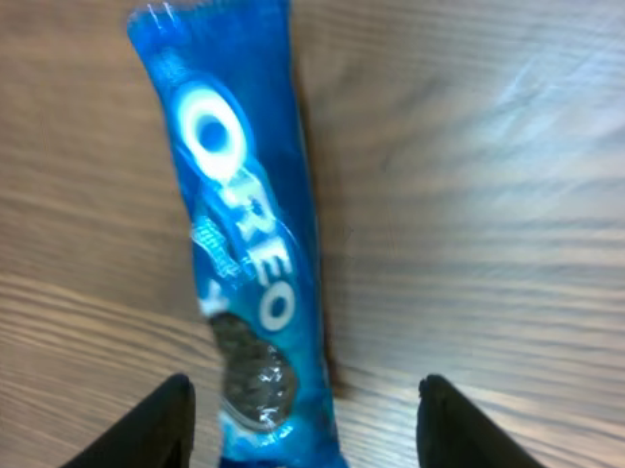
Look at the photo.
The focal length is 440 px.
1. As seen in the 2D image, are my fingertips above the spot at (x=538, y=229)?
No
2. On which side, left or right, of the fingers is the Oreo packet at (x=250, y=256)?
Left
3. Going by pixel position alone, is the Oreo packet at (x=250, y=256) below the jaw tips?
No
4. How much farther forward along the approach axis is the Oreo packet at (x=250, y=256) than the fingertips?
6.3 cm
